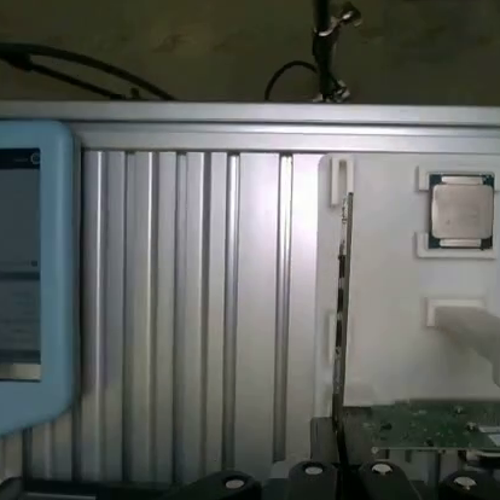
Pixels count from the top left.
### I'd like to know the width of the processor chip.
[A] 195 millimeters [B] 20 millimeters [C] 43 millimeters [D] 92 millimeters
[C] 43 millimeters

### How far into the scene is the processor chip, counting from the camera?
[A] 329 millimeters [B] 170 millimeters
[A] 329 millimeters

